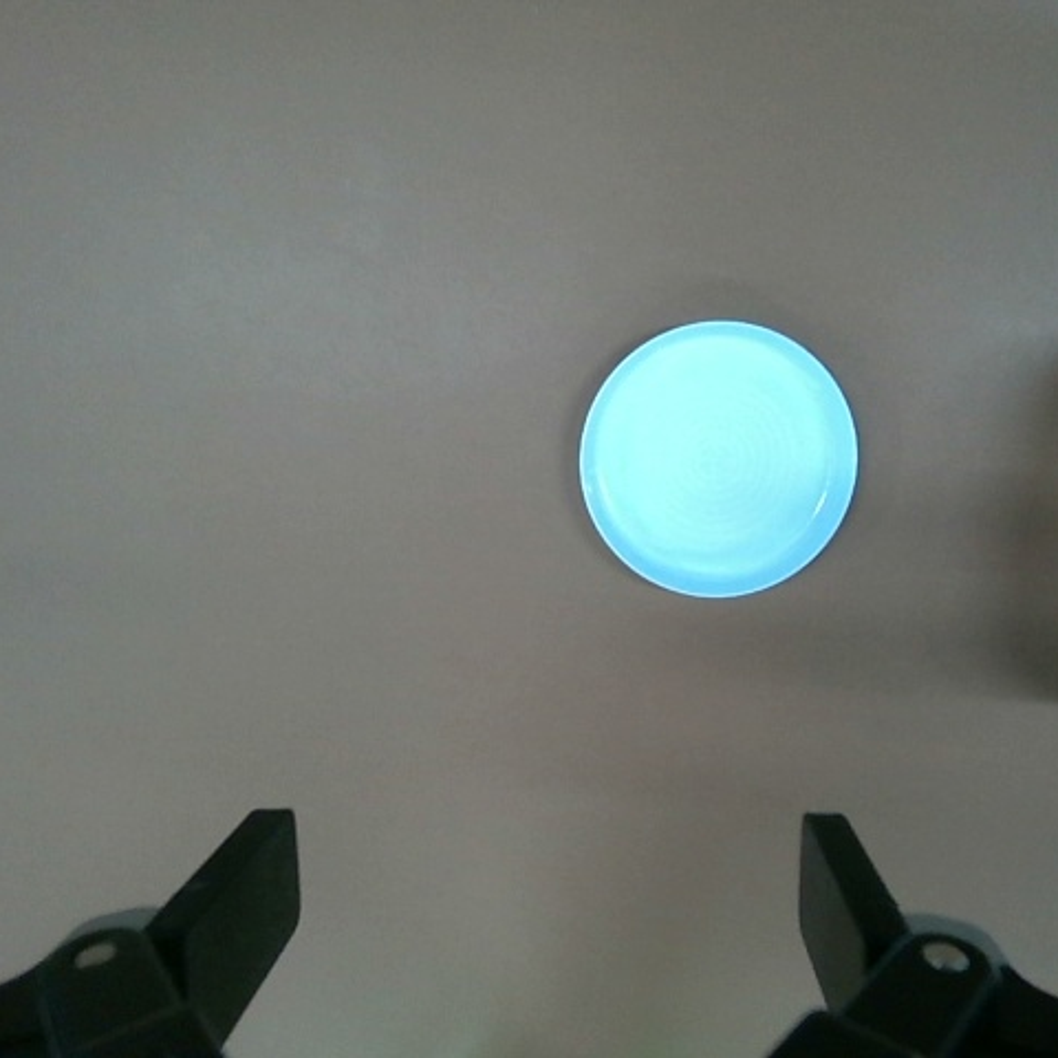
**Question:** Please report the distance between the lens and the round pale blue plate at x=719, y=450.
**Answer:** Approximately 0.588 metres

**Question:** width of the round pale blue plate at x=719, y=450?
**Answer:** Approximately 0.186 metres

